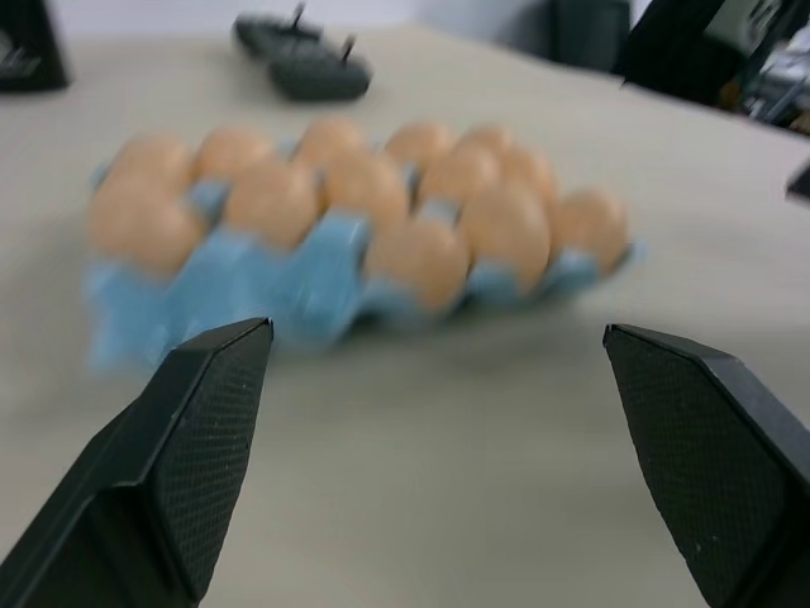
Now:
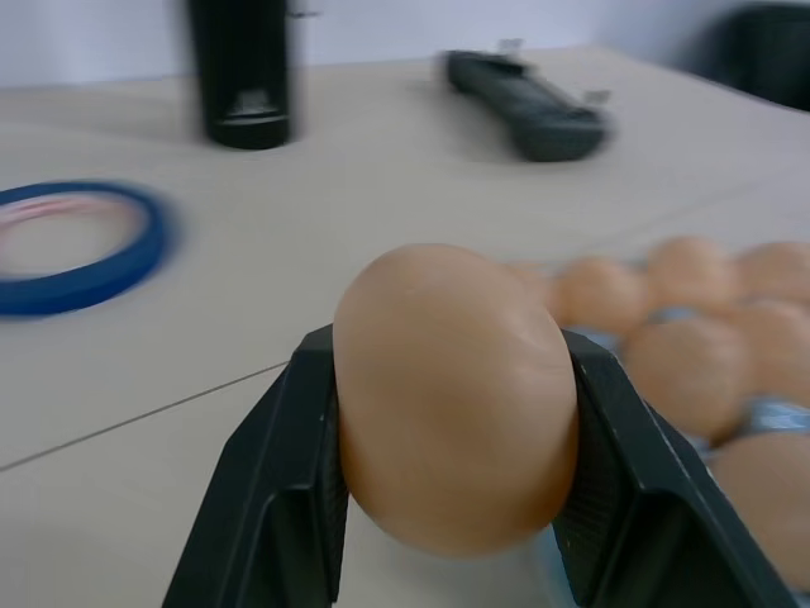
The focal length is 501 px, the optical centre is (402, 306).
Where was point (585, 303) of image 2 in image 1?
[218, 165]
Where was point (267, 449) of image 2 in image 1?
on the gripper
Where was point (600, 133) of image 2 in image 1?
[354, 76]
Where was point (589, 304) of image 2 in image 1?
[221, 165]
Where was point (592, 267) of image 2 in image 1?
[229, 138]
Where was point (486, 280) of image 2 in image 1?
moved
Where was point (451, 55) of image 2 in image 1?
[236, 19]
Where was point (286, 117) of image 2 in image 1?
[48, 69]
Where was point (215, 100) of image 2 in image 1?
out of view
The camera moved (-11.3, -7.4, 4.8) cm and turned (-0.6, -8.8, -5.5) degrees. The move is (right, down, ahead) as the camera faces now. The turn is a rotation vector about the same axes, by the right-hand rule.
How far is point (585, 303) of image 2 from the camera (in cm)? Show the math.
In image 1: (218, 165)
Lens distortion: small
With the camera's turn undone = (218, 165) rotated by (0.6, 8.8, 5.5) degrees = (315, 152)
Disparity in x = 315 − 585 = -270 px
Pixels from centre = 315 − 402 = -87 px
Depth = (focal length × move right − pixels from centre × move ahead) ÷ disparity = (501 × (-11.3) − (-87) × 4.8) ÷ (-270) = (-5661.3 − (-417.6)) ÷ (-270) = -5243.7 ÷ (-270) = 19.4 cm
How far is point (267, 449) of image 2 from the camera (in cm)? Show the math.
In image 1: it moves with the camera, so can't triangulate
Estimated depth ≈ 6.2 cm
